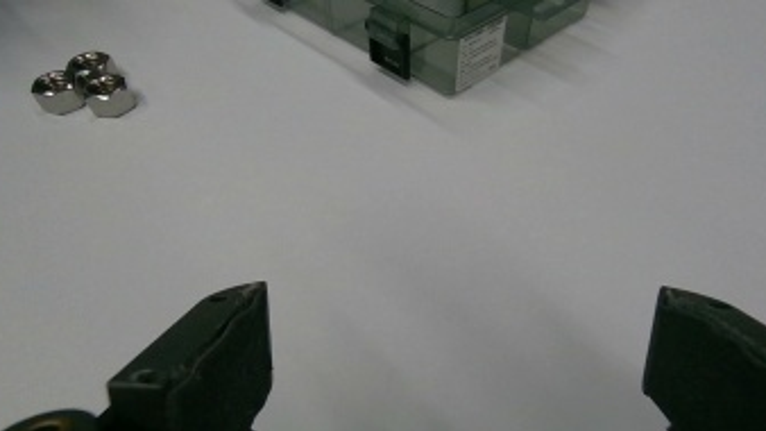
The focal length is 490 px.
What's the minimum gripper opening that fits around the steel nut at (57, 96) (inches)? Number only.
0.8
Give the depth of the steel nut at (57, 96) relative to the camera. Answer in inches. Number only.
9.9
